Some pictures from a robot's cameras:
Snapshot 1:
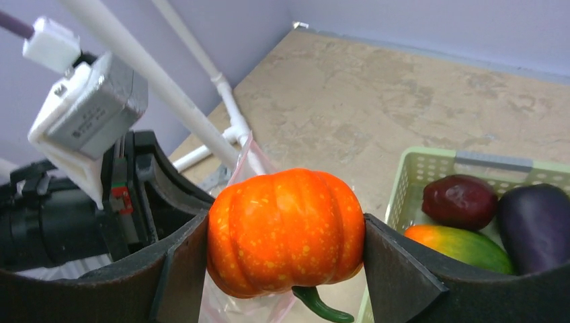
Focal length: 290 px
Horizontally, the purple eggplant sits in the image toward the right.
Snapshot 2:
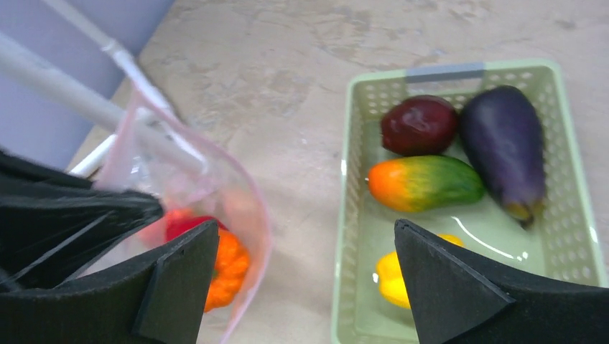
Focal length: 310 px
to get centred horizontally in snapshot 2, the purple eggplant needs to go left.
